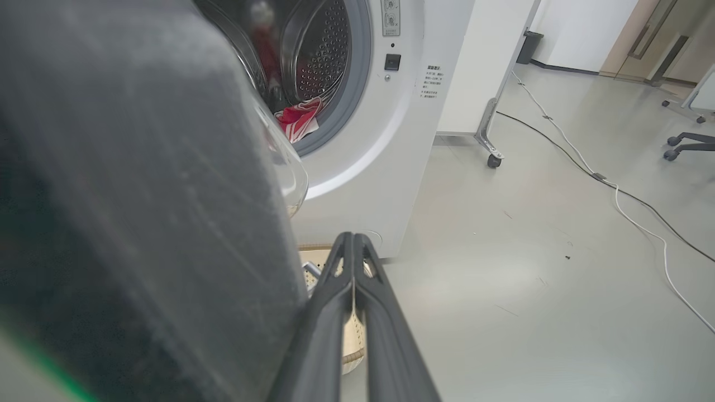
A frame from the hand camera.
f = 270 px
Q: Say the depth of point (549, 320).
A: 627 mm
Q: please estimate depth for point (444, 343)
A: 563 mm
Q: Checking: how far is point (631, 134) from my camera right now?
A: 1667 mm
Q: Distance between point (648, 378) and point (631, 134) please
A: 1819 mm
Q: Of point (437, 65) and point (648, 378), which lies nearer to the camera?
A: point (437, 65)
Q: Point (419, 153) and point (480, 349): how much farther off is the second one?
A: 82 mm
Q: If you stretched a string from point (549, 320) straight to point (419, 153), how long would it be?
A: 511 mm
